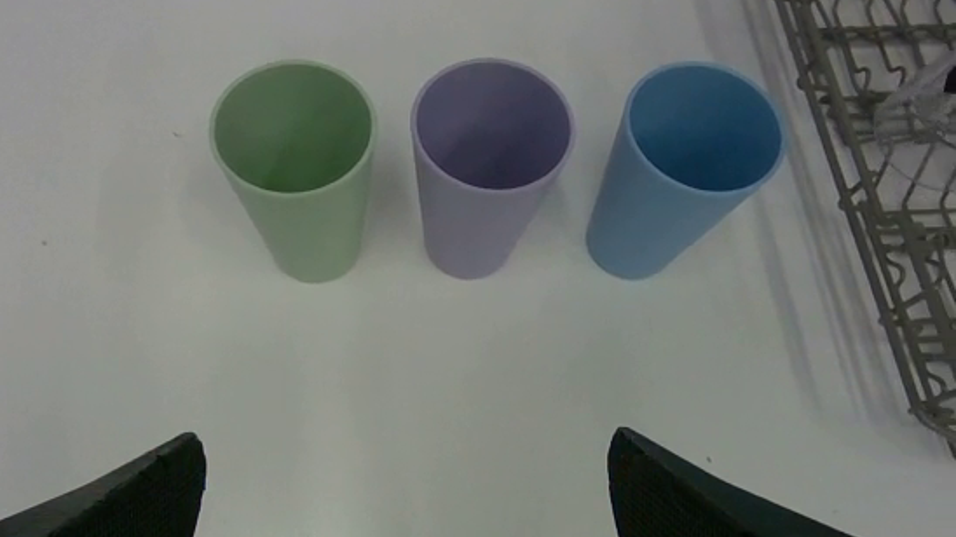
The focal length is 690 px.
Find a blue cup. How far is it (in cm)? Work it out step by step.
Location: (702, 135)
Edges: (588, 229), (755, 86)
Size in the image = √((755 − 588)² + (229 − 86)²) = 220 px
Real size ≈ 12.4 cm
Depth = focal length × real size ÷ size in the image = 690 × 12.4 ÷ 220 = 38.9 cm
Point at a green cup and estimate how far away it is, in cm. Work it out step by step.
Location: (295, 126)
Edges: (256, 68), (360, 245)
Size in the image = √((360 − 256)² + (245 − 68)²) = 205 px
Real size ≈ 11.9 cm
Depth = focal length × real size ÷ size in the image = 690 × 11.9 ÷ 205 = 40.1 cm
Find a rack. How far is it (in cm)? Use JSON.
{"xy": [864, 4], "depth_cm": 55.8}
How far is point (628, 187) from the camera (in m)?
0.381
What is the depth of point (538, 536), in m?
0.414
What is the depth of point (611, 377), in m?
0.449
